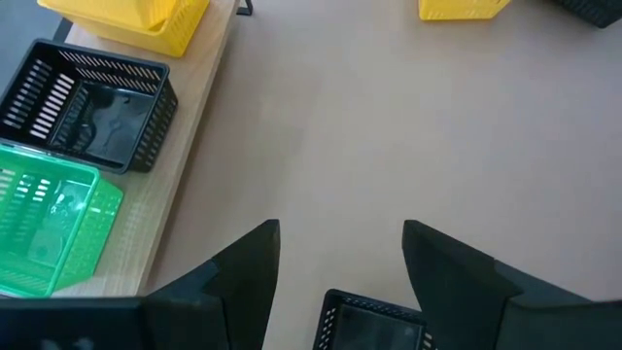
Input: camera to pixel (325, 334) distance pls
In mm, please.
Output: 301 millimeters
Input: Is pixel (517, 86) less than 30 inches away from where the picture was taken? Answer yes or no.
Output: yes
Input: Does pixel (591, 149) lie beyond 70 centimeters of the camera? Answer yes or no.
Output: no
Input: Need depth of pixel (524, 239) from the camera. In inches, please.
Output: 13.3 inches
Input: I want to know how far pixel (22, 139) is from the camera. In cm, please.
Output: 33.2 centimeters
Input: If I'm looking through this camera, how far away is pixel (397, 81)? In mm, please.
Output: 397 millimeters
